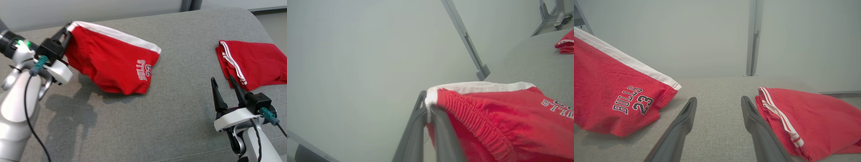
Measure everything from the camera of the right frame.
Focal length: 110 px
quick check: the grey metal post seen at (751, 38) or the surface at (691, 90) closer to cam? the surface at (691, 90)
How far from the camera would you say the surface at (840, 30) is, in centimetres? 60.3 cm
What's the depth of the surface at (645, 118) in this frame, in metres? 0.230 m
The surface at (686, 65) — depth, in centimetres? 73.2 cm
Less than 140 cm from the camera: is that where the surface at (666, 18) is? yes
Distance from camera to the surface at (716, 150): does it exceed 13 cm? yes
